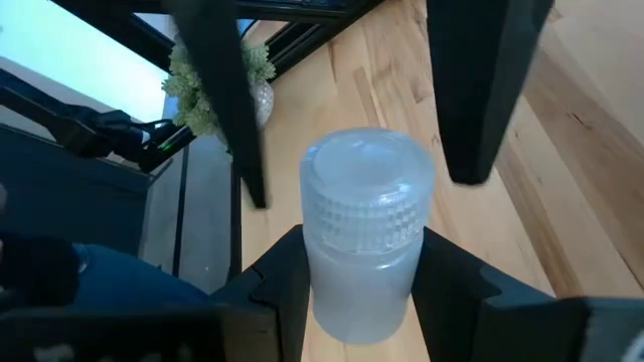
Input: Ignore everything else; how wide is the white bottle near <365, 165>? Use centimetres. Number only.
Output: 3.0
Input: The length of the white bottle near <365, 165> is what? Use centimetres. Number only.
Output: 6.5
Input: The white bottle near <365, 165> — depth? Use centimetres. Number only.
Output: 7.8
